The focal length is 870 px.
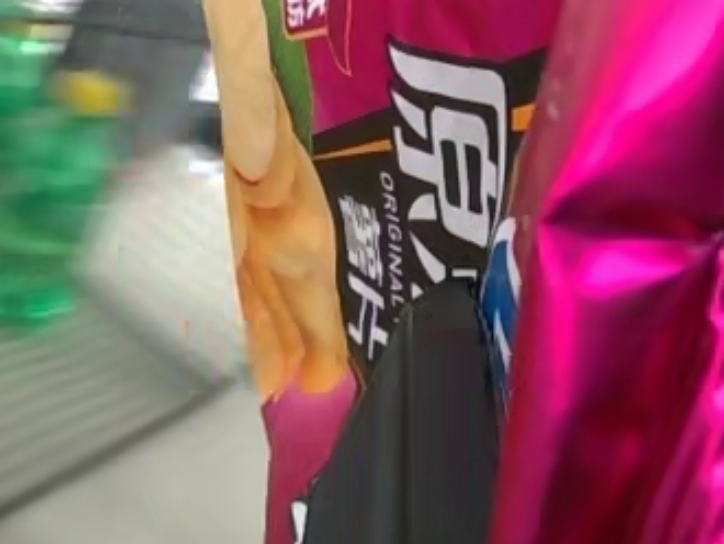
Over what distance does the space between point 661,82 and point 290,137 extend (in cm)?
8.5

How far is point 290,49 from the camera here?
12.6 centimetres

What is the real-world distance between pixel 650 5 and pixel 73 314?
53.7 cm

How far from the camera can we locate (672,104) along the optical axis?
56 mm

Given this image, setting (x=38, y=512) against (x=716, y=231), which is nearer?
(x=716, y=231)

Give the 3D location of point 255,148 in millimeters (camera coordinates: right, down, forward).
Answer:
(-18, -21, 145)

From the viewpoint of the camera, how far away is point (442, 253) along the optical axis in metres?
0.103

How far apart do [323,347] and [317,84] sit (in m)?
0.044

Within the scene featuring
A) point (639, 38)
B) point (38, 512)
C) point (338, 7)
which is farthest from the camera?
point (38, 512)

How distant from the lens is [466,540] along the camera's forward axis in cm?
6.5

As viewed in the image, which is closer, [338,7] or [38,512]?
[338,7]

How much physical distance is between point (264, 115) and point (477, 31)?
5.9cm

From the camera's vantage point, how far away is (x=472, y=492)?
6.7cm

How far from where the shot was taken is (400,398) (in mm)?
74

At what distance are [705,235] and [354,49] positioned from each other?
6.4 centimetres

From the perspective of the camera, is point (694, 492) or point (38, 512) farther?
point (38, 512)

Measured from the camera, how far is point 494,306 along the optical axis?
8.3 cm

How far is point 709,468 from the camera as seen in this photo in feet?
0.188

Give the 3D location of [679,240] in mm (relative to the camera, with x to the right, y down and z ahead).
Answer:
(22, -2, 58)

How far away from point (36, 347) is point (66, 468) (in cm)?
9.7

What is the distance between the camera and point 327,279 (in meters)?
0.136

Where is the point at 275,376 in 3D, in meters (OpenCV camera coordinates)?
(-0.016, 0.019, 0.160)

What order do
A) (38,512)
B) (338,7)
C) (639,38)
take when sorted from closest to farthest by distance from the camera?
(639,38) < (338,7) < (38,512)
